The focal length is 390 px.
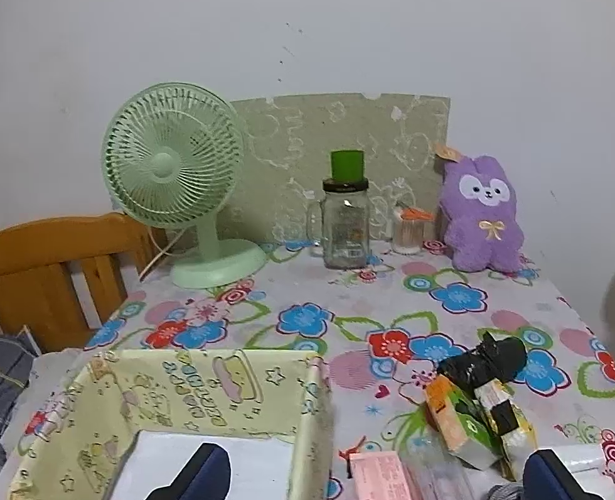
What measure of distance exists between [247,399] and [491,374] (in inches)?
9.12

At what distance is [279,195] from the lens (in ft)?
2.451

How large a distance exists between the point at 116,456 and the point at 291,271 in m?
0.414

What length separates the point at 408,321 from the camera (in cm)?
46.9

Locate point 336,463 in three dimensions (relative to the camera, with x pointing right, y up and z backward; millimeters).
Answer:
(20, -172, -279)

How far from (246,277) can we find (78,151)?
513 mm

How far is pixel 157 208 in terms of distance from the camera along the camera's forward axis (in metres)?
0.532

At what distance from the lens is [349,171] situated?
58.5 centimetres

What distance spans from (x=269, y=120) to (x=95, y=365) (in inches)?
21.25

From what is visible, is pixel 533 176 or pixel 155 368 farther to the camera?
pixel 533 176

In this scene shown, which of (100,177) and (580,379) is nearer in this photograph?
(580,379)

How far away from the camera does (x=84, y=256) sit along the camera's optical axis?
79.1cm

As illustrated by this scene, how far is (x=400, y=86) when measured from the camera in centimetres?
64.8

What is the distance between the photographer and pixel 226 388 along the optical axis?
0.919 feet

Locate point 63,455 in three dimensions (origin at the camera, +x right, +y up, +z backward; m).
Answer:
(-0.188, -0.132, -0.213)

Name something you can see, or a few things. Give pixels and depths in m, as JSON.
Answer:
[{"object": "box", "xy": [170, 460], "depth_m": 0.283}]

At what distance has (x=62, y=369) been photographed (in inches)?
22.95

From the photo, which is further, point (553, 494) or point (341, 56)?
point (341, 56)
